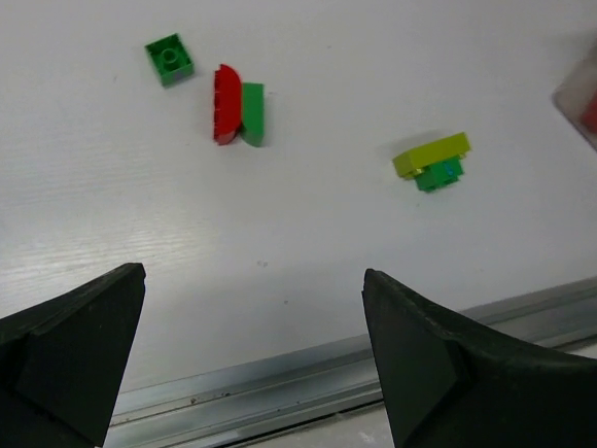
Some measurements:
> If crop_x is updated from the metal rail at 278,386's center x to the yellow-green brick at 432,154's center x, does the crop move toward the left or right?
Right
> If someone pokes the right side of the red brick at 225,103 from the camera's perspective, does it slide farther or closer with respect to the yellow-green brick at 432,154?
Farther
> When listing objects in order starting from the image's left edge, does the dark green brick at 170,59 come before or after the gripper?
Before
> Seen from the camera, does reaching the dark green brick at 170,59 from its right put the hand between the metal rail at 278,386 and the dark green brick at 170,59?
Yes
